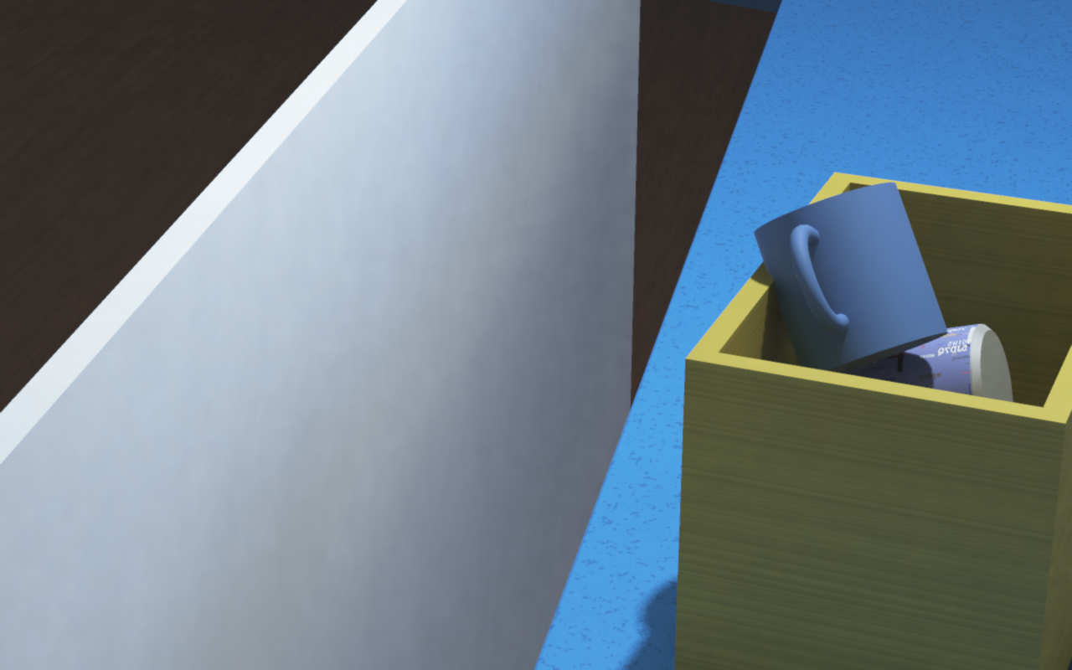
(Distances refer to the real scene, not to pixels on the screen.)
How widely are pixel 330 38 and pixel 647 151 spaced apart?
39.25 inches

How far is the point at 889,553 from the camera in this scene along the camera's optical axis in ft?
4.068

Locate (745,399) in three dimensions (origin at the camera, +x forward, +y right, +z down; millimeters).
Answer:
(1236, 110, 34)

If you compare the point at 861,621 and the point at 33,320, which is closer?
the point at 861,621

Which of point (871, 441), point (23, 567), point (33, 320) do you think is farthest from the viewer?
point (33, 320)

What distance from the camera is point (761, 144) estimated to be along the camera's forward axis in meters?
2.180

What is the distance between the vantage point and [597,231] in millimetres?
2621

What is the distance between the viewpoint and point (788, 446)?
1237 mm

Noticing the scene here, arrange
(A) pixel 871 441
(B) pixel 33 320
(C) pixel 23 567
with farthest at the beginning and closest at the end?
(B) pixel 33 320
(A) pixel 871 441
(C) pixel 23 567

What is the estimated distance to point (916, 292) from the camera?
4.302 feet

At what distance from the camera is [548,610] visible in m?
2.520

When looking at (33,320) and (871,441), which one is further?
(33,320)

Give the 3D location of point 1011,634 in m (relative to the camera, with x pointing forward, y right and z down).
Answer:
(1.231, 0.249, 0.157)

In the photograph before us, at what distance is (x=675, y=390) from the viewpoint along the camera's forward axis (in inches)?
67.18

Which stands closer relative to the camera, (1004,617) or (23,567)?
(23,567)

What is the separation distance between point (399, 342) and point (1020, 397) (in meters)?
0.482

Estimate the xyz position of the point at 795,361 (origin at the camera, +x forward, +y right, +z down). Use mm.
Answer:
(1415, 156, 16)

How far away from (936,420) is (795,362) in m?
0.224

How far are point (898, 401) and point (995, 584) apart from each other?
11.2 cm

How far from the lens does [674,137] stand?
4704 mm

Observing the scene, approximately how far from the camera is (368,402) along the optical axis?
1.665 meters

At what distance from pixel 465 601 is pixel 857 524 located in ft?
2.859

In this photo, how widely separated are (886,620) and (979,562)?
0.065m
